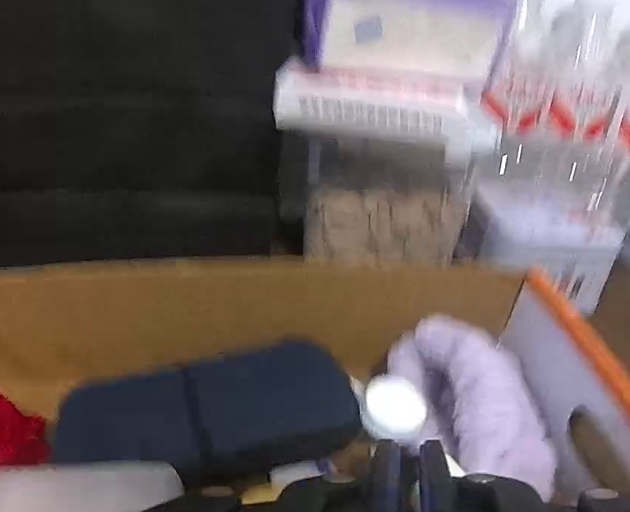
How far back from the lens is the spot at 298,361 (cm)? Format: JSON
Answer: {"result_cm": 25.7}
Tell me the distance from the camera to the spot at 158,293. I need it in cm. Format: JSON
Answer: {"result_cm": 25.6}
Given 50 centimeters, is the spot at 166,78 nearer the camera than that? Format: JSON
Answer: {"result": true}
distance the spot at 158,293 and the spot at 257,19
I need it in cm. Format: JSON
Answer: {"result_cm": 14.9}
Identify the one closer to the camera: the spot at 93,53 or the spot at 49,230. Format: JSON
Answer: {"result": "spot at 93,53"}
